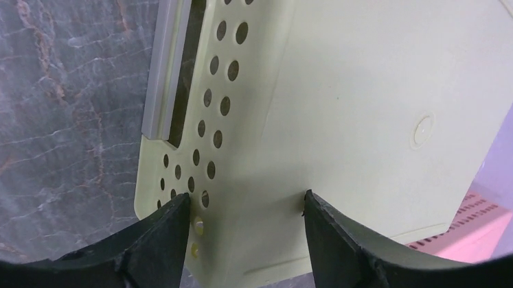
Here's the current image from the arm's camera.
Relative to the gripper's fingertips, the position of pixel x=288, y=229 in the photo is lower.
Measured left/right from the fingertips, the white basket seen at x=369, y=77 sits 0.057 m to the right.
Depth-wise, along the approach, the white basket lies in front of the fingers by 0.037 m.
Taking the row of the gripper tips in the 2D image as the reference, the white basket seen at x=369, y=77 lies above it.
